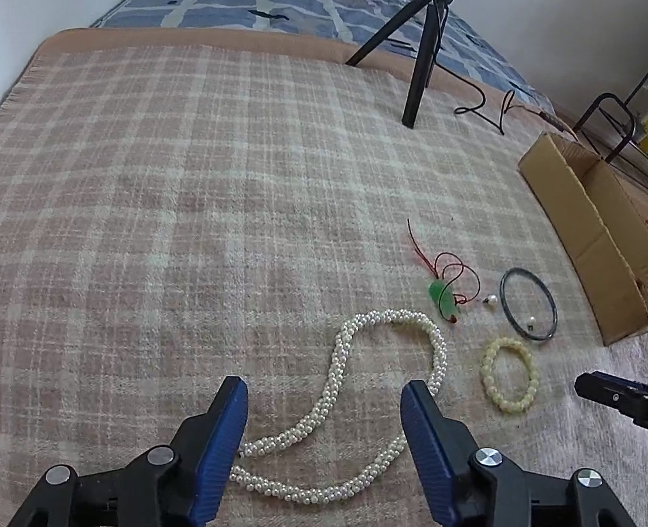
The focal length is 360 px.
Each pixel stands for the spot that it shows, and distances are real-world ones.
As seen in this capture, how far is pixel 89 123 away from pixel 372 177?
26.5 cm

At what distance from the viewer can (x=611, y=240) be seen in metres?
0.276

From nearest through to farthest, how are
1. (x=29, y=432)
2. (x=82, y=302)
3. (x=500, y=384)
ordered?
(x=29, y=432), (x=82, y=302), (x=500, y=384)

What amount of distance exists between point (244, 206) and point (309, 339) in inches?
4.22

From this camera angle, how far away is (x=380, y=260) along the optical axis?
259 mm

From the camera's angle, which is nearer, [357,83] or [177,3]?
[357,83]

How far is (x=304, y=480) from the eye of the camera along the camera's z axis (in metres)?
0.166

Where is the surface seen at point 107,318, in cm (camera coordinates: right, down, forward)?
(-12.6, 3.0, 18.1)

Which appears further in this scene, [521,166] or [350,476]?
[521,166]

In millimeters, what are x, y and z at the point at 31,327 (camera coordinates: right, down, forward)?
(-175, 34, 161)

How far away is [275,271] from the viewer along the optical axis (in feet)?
0.755

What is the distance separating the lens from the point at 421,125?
392 millimetres

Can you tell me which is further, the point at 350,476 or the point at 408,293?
the point at 408,293

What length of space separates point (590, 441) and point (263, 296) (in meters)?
0.298

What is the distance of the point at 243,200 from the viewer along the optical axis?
0.256m

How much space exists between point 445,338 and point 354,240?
96 mm

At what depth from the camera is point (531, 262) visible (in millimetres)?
310

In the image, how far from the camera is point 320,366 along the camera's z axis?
20.3cm

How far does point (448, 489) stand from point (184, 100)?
0.359 metres

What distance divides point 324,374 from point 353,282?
6.8 cm

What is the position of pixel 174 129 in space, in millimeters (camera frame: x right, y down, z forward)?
(-129, -118, 281)

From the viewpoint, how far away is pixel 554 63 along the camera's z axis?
4.936 feet

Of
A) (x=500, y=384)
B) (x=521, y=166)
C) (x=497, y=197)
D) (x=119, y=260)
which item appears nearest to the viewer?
(x=119, y=260)
